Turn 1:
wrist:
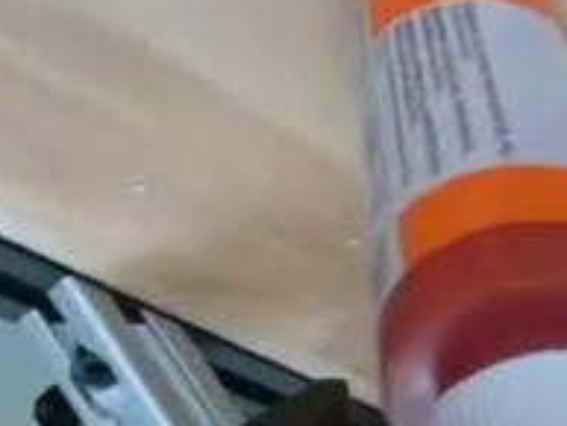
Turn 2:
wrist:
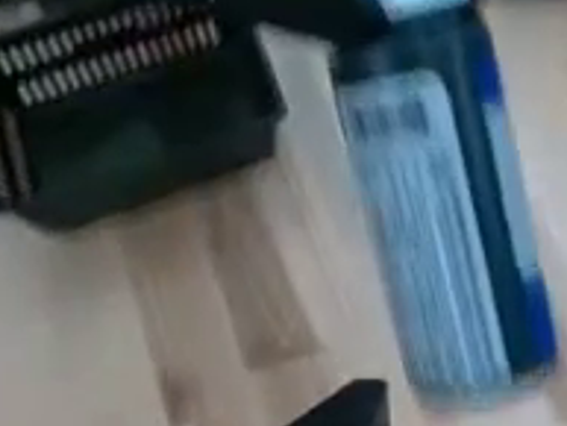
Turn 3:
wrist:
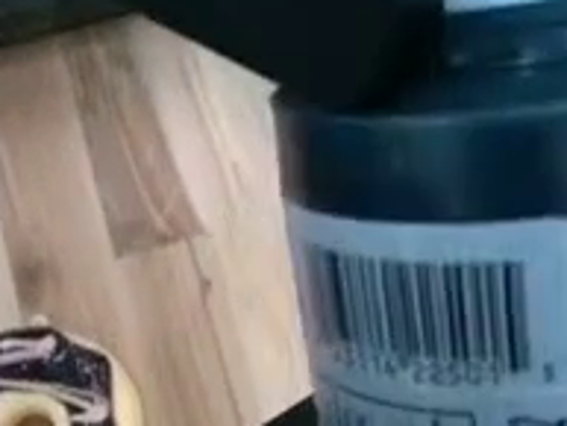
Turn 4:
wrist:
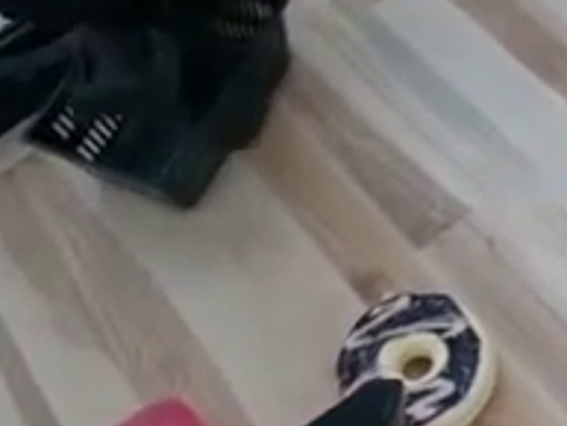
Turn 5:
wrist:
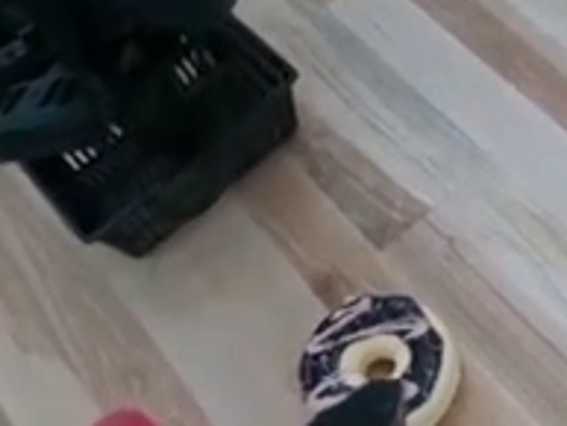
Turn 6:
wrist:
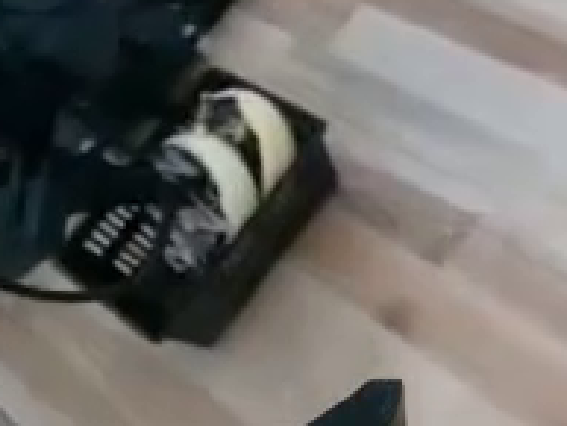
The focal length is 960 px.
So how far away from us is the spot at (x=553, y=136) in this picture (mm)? 537 millimeters
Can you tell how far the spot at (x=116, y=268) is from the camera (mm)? 601 millimeters
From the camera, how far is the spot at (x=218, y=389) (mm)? 570 millimeters
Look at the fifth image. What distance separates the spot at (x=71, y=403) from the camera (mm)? 577 millimeters
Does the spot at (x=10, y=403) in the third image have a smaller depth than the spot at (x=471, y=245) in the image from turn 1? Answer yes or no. no
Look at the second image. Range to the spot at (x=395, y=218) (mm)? 196 millimeters
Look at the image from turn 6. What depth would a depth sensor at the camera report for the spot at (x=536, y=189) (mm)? 525 millimeters
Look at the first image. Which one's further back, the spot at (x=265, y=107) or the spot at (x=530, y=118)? the spot at (x=265, y=107)
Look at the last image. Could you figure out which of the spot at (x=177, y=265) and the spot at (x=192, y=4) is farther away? the spot at (x=192, y=4)
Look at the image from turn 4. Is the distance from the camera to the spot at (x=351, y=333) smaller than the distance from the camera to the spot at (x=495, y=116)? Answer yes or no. yes
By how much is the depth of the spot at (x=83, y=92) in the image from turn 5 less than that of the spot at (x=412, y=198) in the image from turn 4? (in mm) 105 millimeters
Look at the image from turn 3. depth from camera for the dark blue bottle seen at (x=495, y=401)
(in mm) 66 millimeters
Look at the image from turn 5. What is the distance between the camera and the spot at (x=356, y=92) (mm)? 628 millimeters
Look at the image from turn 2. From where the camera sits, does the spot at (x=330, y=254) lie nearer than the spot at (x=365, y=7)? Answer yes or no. no
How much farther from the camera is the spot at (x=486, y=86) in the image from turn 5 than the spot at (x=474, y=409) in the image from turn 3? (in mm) 527 millimeters
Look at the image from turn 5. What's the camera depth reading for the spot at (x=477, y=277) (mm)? 524 millimeters
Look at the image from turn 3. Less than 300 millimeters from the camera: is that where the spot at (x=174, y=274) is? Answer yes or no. no
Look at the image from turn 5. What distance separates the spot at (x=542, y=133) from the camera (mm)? 560 millimeters
